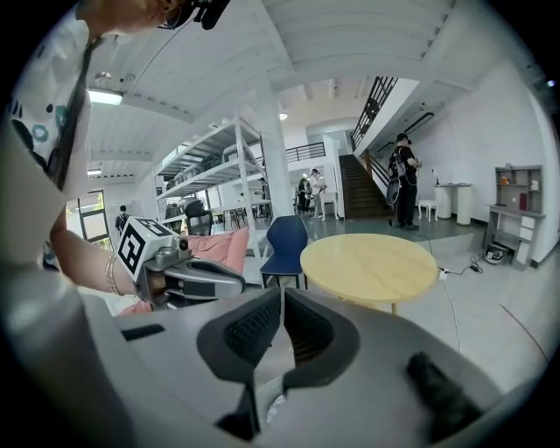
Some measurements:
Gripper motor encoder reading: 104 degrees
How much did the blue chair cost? Can't tell from the photo
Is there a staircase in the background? Yes, there is
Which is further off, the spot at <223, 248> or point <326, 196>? Point <326, 196> is the farther one.
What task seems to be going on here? Someone using hand-held grippers, exact task unclear
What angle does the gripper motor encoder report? The gripper motor encoder reports 104 degrees.
